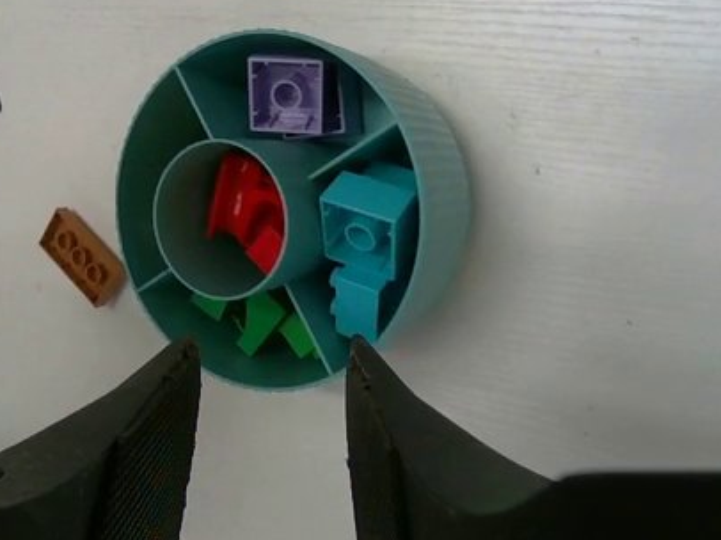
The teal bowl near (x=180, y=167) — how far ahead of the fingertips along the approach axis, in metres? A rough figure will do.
The teal bowl near (x=180, y=167): 0.13 metres.
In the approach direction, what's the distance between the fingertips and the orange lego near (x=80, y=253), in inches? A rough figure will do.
8 inches.
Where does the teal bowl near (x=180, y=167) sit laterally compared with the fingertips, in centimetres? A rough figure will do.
Approximately 4 centimetres to the left.
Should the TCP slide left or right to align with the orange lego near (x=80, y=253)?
Looks like left.
